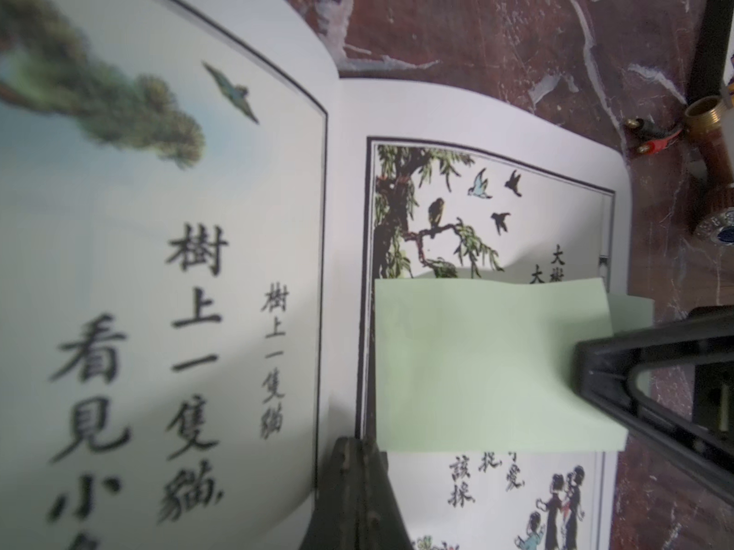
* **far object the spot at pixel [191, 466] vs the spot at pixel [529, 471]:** the spot at pixel [529, 471]
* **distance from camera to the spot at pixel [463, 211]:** 123 millimeters
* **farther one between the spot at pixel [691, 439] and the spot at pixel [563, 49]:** the spot at pixel [563, 49]
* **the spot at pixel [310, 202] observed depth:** 86 millimeters
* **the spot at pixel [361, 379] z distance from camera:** 99 millimeters
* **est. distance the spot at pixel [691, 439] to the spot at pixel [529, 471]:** 69 millimeters
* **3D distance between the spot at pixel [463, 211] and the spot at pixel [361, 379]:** 71 millimeters
